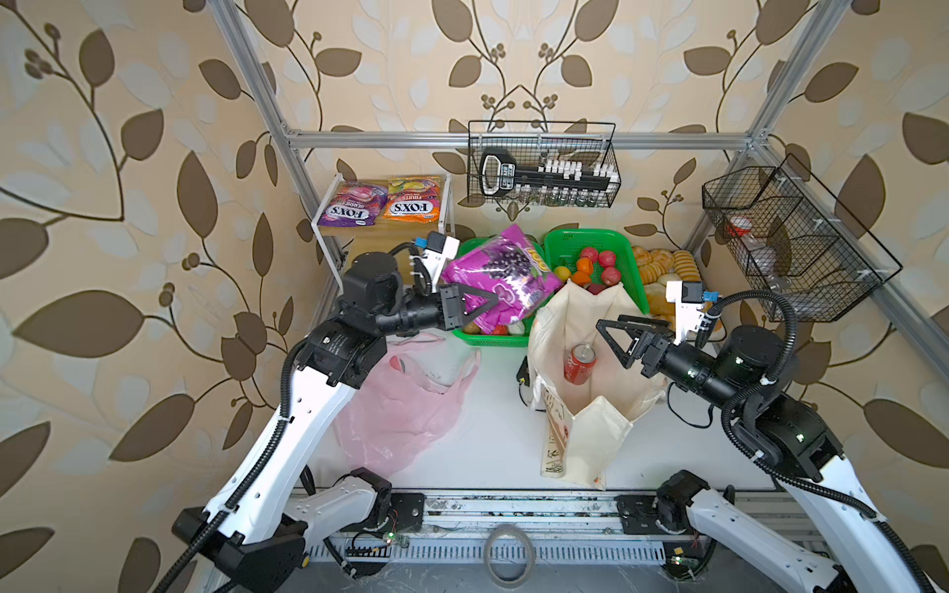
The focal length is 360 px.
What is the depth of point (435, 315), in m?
0.527
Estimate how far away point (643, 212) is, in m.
1.128
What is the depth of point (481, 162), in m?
0.829
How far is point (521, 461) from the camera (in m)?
0.810
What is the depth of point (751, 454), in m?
0.434
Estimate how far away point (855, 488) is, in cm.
40.2
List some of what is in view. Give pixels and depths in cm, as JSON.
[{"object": "purple Fox's candy bag", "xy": [349, 204], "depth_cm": 84.4}, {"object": "red capped plastic bottle", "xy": [741, 226], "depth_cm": 81.7}]
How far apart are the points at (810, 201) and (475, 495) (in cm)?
92.6
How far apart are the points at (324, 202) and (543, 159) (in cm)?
51.4
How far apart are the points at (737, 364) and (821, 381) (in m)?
0.535
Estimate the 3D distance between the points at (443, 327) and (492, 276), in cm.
11.2
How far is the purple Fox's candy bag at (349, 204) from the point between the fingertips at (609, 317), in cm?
62.9
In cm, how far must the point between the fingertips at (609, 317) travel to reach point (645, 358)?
8.1
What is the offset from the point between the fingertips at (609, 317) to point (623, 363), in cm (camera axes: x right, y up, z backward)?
-0.7, -5.8, 7.7
